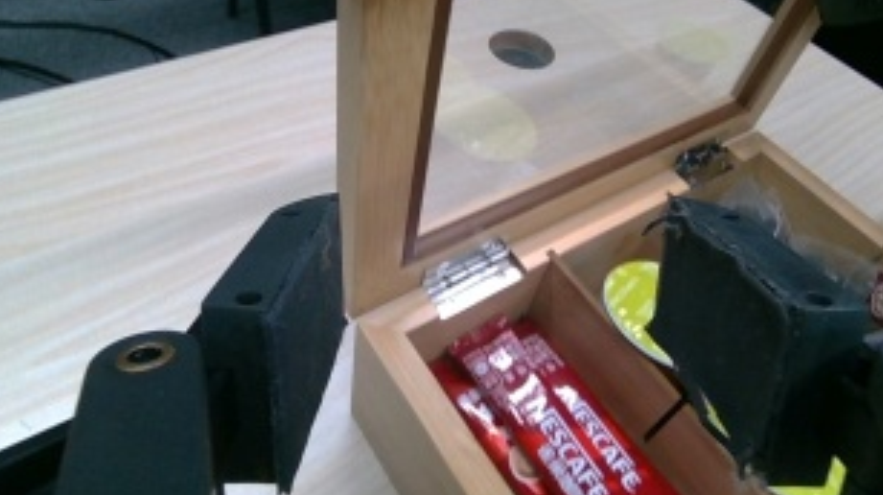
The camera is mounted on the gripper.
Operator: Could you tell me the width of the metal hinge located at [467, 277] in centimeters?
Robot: 1.8
